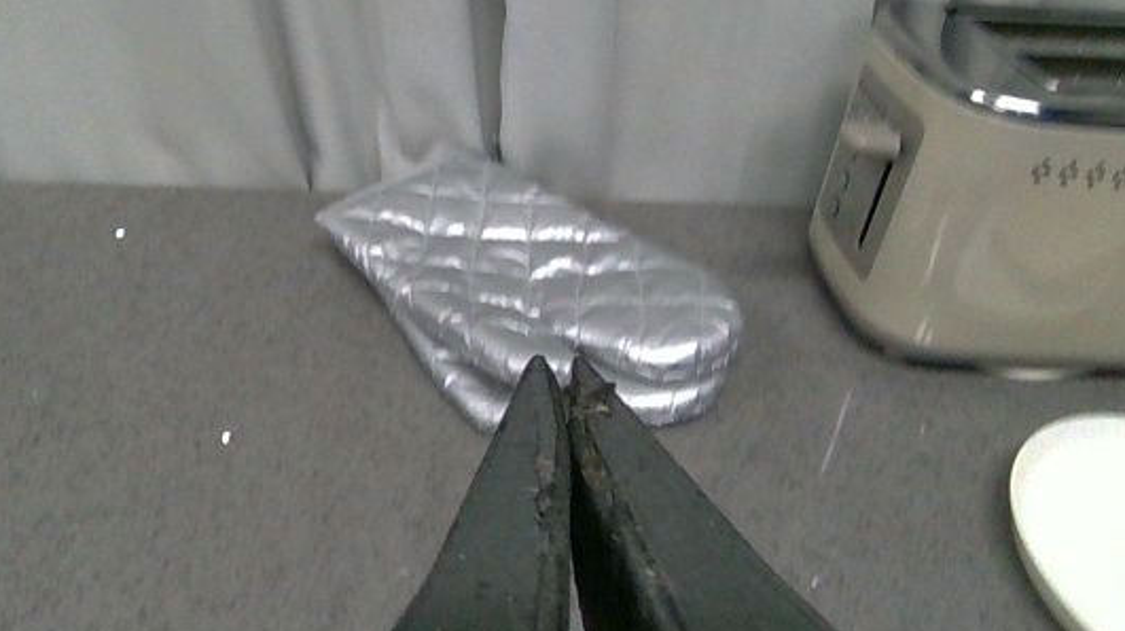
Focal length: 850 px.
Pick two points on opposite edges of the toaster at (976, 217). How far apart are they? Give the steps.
Physical size ≈ 21.8 cm
Endpoints: (976, 7), (976, 365)
Size in the image = 365 − 7 = 358 px
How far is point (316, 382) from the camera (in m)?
0.500
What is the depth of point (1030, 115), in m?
0.416
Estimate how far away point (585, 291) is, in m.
0.521
